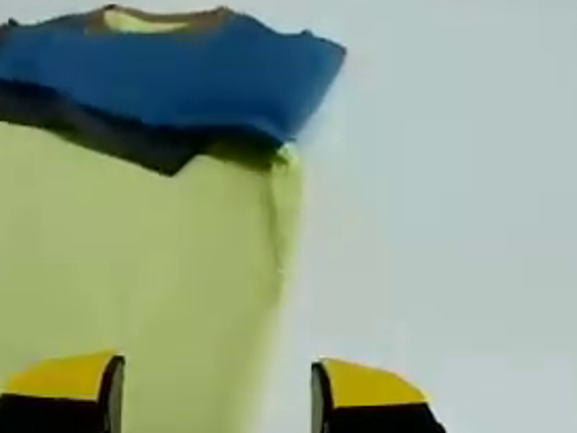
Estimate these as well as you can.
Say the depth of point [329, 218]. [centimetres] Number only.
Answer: 23.2
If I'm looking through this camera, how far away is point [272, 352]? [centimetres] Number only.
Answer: 18.4
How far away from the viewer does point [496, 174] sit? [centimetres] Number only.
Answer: 25.7
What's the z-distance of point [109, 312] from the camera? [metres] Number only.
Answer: 0.189
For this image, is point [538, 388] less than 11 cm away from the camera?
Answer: no
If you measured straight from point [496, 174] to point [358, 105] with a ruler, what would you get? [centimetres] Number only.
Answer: 10.5
